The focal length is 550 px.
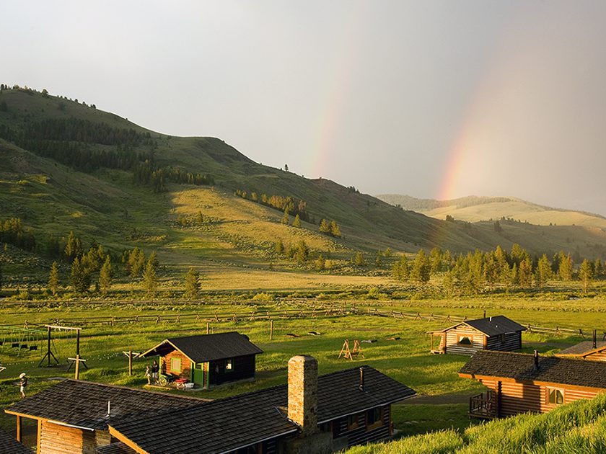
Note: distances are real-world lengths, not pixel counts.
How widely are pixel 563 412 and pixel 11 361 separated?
42231 mm

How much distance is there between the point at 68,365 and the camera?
42.1 m

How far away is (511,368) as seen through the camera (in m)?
28.8

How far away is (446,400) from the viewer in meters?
31.9

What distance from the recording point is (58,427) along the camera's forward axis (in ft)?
73.0

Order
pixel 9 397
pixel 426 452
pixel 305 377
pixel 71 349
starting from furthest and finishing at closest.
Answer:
pixel 71 349 > pixel 9 397 > pixel 305 377 > pixel 426 452

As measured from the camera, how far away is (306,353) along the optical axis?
4659 centimetres

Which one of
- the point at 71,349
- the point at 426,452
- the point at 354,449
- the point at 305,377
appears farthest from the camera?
the point at 71,349

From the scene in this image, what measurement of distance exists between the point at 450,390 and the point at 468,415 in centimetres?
597

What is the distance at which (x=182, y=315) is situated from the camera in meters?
70.2

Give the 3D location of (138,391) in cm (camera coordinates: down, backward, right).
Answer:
(682, -2296, -681)

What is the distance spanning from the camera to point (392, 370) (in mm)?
39549

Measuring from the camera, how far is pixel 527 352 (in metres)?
49.1

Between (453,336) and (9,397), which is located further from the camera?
(453,336)

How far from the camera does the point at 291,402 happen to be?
63.7 feet

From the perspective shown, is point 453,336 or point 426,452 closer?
point 426,452

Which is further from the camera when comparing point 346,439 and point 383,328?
point 383,328

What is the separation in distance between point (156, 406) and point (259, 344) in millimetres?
30089

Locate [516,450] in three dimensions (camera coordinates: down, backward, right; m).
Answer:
(4.09, -10.12, 3.91)

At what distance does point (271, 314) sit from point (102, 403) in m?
50.3

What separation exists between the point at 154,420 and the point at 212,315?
53.6 meters

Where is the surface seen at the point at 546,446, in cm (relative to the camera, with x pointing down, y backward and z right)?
(376, -947, 417)
